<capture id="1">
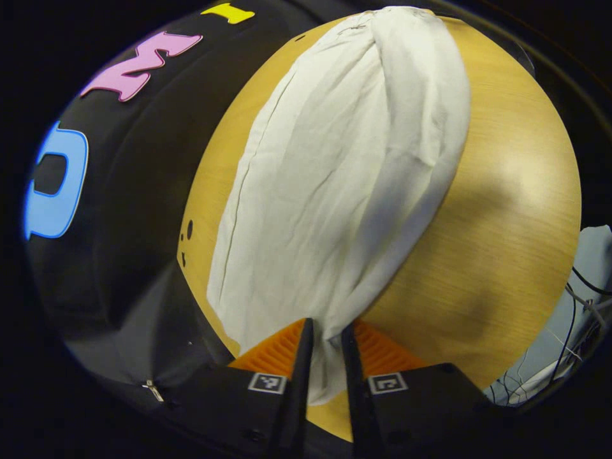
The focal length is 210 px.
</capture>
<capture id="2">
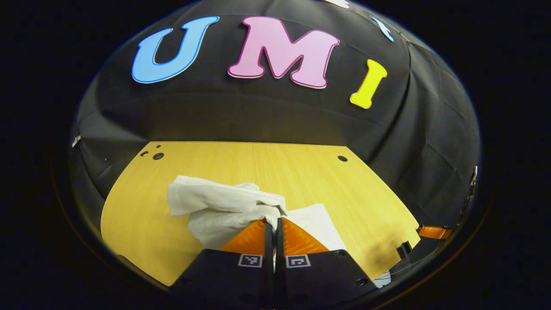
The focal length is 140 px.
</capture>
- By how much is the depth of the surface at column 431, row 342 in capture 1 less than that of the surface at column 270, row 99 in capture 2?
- 365 mm
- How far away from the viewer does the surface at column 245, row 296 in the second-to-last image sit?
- 237 mm
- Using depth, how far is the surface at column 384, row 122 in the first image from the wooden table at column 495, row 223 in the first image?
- 116 mm
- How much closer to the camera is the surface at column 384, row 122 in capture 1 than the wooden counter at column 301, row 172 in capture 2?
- 356 mm
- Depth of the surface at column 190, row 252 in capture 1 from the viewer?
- 468 mm
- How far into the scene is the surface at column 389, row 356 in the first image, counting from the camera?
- 77 mm
